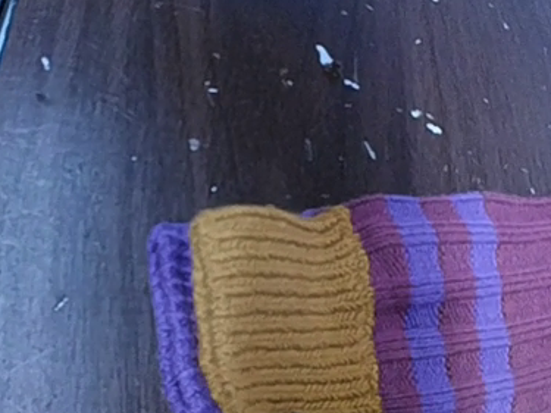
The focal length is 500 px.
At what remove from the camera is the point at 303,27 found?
0.14 m

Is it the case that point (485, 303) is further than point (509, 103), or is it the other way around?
point (509, 103)

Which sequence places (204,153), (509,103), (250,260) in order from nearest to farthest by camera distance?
(250,260) < (204,153) < (509,103)

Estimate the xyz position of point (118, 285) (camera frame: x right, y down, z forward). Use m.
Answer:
(-0.034, 0.018, 0.105)

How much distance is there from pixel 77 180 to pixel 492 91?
0.13 metres

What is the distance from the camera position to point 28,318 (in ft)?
0.32

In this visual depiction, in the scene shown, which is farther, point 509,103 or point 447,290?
point 509,103

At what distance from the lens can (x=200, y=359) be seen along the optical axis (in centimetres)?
9.1

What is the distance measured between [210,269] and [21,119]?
63 mm

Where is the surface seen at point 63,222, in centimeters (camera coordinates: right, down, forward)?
(-4.8, 0.4, 10.6)

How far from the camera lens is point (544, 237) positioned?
0.12m

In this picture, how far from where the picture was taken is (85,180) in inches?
4.35

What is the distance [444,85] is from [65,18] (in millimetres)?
115

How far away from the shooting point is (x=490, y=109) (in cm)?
14.8

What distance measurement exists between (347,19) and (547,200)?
8.1 centimetres

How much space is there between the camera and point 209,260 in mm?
95

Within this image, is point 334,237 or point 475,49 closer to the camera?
point 334,237

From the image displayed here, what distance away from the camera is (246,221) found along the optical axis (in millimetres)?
98

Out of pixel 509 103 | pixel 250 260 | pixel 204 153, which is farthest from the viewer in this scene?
pixel 509 103

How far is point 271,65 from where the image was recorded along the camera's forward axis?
0.13 m

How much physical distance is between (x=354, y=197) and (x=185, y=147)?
44 millimetres

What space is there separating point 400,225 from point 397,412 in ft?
0.14

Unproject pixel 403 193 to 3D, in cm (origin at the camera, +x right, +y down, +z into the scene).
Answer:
(3.4, -0.3, 13.0)
